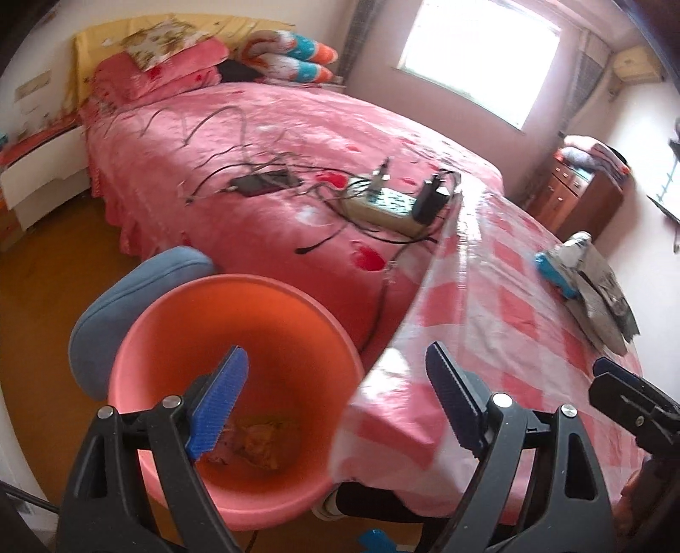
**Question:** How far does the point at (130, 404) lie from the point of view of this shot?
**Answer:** around 13.8 centimetres

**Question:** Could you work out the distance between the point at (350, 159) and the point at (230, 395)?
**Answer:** around 64.9 centimetres

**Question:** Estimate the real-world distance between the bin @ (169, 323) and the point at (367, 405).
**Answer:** around 19.3 centimetres

